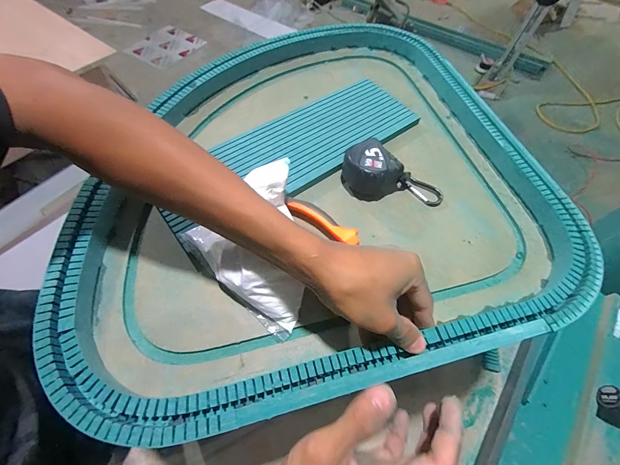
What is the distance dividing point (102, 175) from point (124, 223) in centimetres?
14.0

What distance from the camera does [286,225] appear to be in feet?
0.733

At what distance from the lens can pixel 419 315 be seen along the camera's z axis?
0.278 m

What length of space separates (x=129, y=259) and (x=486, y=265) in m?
0.417

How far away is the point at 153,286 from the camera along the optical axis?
314mm

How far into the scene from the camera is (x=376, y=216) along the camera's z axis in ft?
1.234

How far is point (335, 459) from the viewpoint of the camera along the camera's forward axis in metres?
0.199

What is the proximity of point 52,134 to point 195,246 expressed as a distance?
6.07 inches

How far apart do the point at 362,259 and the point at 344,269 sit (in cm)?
1.9

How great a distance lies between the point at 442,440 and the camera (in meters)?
0.213

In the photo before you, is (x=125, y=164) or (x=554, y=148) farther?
(x=554, y=148)

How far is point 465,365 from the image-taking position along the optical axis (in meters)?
0.667

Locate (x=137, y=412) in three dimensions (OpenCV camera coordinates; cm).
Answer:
(-13.6, 14.2, 23.1)

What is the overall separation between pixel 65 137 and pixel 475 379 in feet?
2.575

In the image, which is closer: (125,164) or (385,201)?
(125,164)

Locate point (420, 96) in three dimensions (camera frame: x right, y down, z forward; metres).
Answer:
(0.195, -0.239, 0.518)

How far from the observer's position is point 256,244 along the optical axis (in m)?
0.230

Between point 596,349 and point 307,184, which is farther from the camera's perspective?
point 596,349

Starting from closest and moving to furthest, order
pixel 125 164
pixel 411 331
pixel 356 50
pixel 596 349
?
pixel 125 164 < pixel 411 331 < pixel 356 50 < pixel 596 349

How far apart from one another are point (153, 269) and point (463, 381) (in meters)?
0.663

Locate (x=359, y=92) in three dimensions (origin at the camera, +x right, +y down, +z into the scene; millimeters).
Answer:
(80, -225, 470)

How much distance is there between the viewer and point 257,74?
1.673ft

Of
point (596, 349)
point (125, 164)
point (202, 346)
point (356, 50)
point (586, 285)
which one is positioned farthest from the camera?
point (596, 349)
